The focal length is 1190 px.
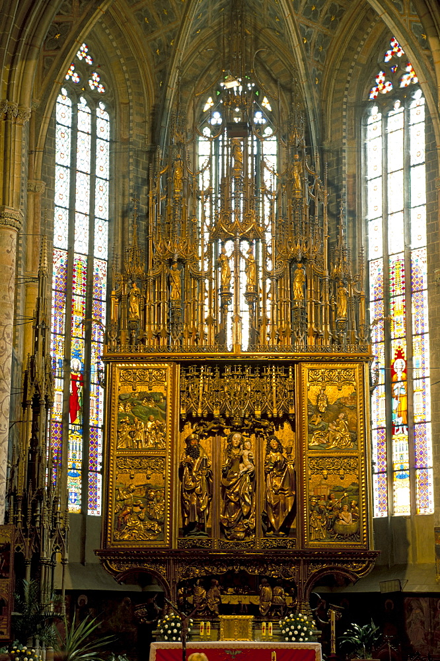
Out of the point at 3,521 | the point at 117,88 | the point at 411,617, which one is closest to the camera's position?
the point at 3,521

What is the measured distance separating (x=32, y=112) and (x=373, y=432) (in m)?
9.25

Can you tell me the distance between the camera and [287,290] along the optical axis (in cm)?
2152

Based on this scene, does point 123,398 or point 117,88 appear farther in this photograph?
point 117,88

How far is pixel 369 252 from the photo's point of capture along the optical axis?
2494cm

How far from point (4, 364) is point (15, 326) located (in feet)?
8.84

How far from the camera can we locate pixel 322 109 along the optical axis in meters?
25.9

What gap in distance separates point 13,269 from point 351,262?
7336 millimetres

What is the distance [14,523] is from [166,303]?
17.1 ft

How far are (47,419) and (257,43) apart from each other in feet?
37.4

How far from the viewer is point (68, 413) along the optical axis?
76.8 feet

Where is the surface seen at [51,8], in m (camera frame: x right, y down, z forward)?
(-2.99, -5.71, 21.17)

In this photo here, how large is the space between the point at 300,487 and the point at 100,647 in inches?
200

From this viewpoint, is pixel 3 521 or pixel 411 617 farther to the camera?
pixel 411 617

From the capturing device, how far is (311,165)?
25188 millimetres

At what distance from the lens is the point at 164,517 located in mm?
20469

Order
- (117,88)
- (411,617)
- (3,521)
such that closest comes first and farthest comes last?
(3,521) < (411,617) < (117,88)

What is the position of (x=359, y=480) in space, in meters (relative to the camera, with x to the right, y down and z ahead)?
(2.39, 2.59, 20.56)

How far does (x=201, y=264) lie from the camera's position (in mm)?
21828

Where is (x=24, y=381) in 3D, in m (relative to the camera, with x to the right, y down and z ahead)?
(-3.11, 0.80, 18.97)

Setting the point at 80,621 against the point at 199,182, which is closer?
the point at 80,621

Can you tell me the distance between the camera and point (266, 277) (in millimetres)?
21422

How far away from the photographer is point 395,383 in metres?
23.8
